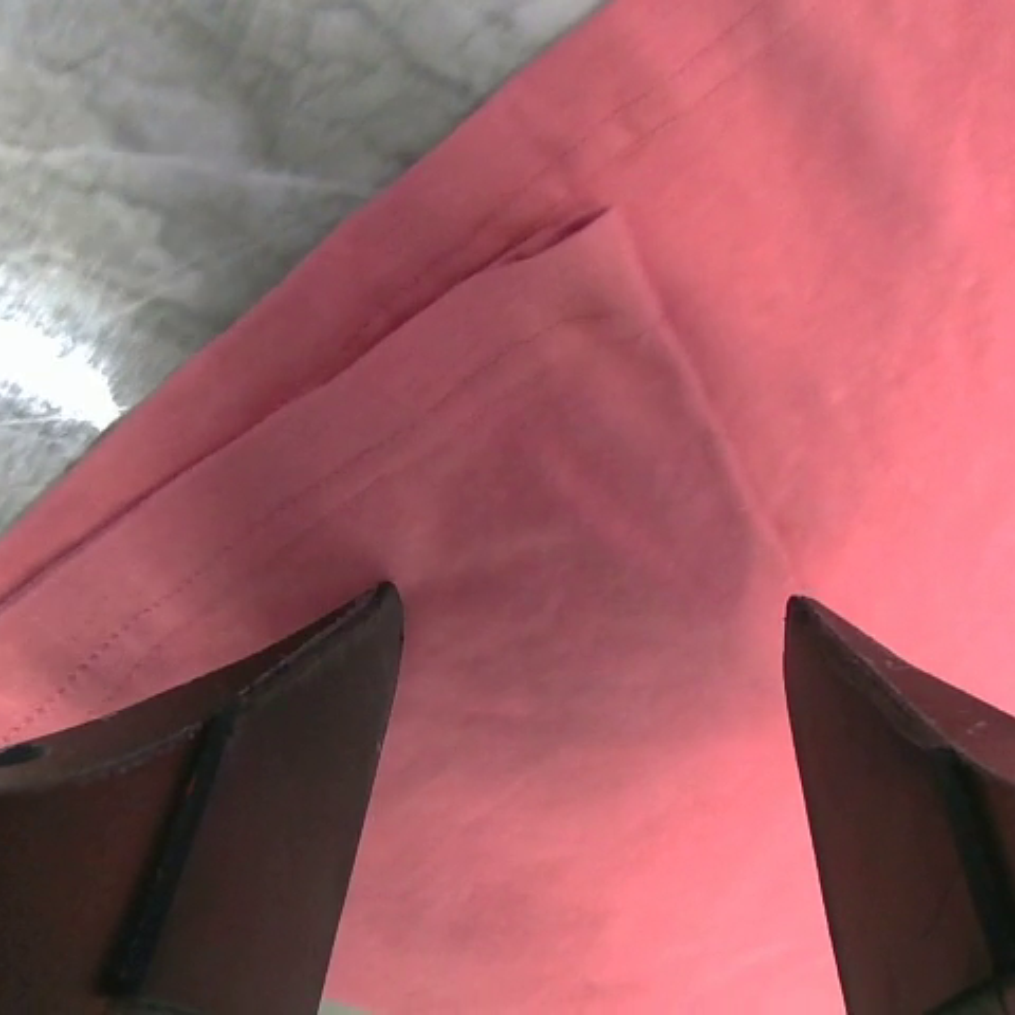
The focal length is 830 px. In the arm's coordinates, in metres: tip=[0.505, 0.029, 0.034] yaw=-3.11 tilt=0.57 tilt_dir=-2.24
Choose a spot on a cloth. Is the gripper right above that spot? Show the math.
Cloth: at (887, 307)
Spot straight below the gripper: (561, 568)
Offset right in the image ~ 0.067 m
Offset up in the image ~ 0.047 m
Image right, in the arm's axes = (cos(yaw), sin(yaw)) = (cos(-3.11), sin(-3.11)) = (-1.000, -0.032)
Image up, in the arm's axes = (-sin(yaw), cos(yaw)) = (0.032, -1.000)
Move = offset right * image right + offset up * image up = 0.067 * (-1.000, -0.032) + 0.047 * (0.032, -1.000) = (-0.065, -0.049) m
Goal = tip + move = (0.505, 0.029) + (-0.065, -0.049) = (0.440, -0.020) m
Distance to move = sqrt((-0.065)**2 + (-0.049)**2) = 0.081 m
Lined up (within 0.02 m)? 0.081 >= 0.02, so no
